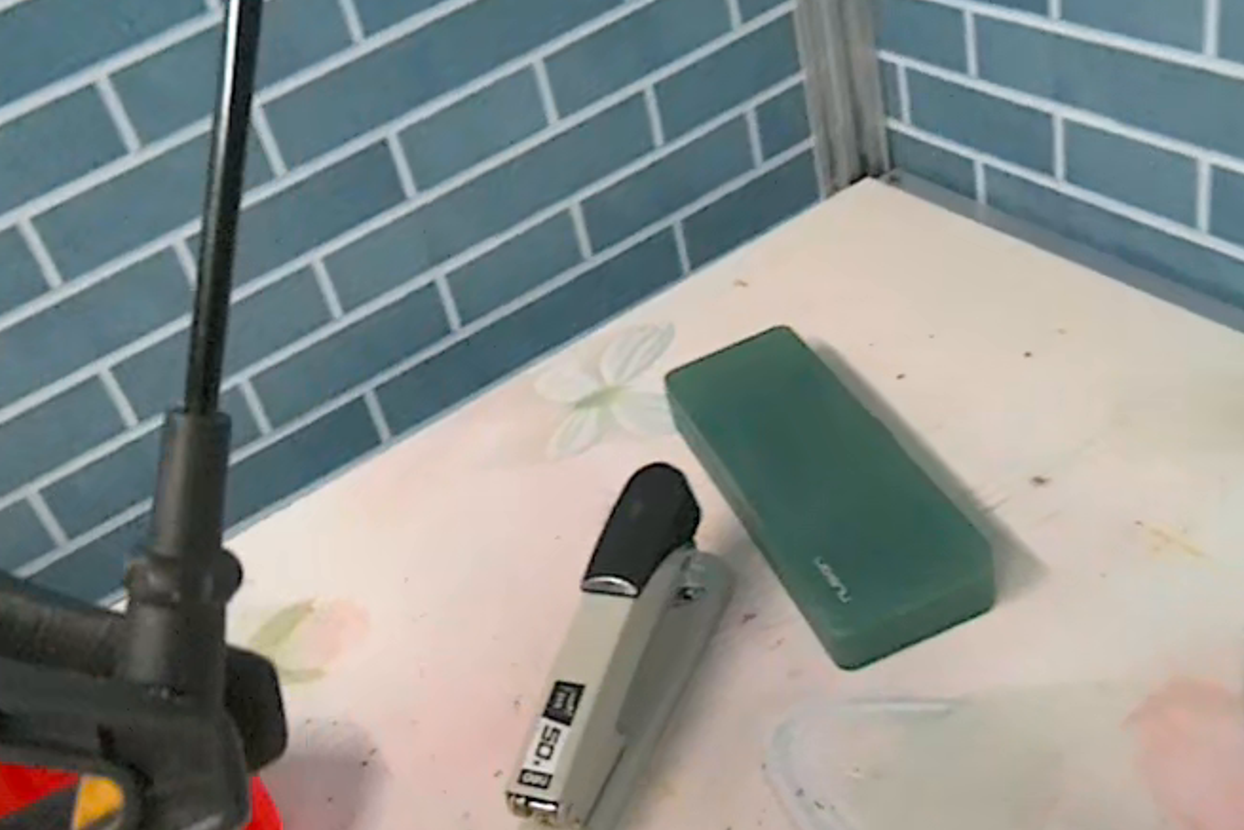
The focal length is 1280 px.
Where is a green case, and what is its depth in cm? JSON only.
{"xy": [867, 538], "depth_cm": 51.6}
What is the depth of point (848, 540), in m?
0.520
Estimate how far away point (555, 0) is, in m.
0.703
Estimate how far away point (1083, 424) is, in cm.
57.1
